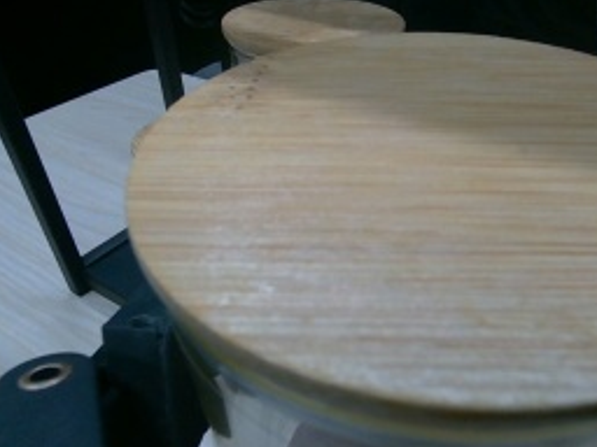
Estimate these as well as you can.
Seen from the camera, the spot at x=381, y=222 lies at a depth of 60 mm.
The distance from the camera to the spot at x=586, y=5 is 1728 mm.
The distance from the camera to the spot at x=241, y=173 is 70 mm.
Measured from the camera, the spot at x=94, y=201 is 410 mm away.
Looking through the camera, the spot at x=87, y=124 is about 517 mm away.
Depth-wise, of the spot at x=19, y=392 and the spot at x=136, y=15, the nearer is the spot at x=19, y=392.
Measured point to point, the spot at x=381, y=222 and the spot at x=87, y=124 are 512 mm apart.
